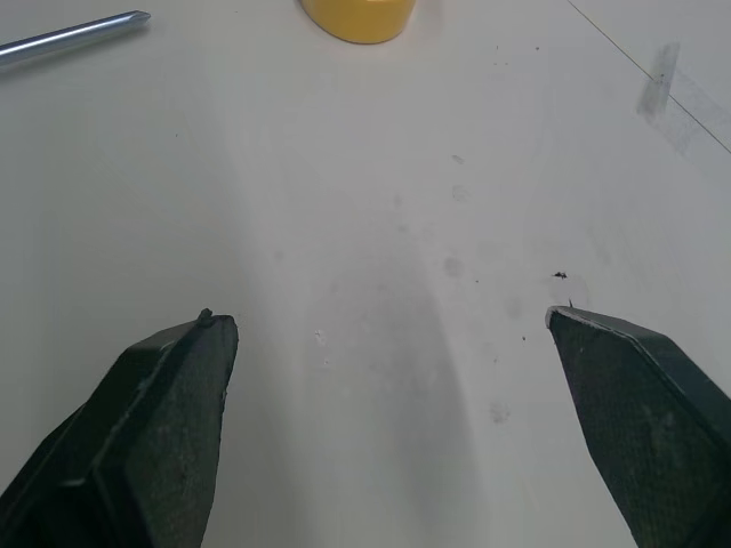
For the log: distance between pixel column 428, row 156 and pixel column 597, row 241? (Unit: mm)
71mm
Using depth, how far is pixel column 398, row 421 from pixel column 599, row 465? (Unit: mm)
60mm
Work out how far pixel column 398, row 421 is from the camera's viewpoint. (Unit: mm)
129mm
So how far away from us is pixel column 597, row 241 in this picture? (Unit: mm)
167mm
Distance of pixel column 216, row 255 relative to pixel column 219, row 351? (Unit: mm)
49mm
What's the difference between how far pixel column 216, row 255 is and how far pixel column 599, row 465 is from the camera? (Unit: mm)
52mm
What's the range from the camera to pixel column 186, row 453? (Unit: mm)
69mm
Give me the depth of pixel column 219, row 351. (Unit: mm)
90mm
